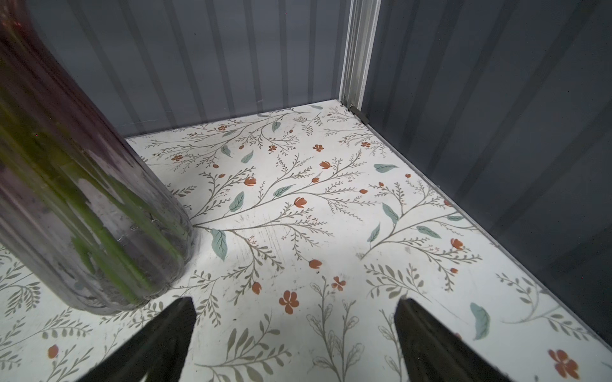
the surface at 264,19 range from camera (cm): 35.9
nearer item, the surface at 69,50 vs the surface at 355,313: surface at 355,313
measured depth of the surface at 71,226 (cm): 13.1
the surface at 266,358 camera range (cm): 15.9
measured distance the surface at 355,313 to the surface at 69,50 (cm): 49.0
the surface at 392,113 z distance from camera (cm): 38.0
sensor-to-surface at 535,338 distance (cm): 16.6
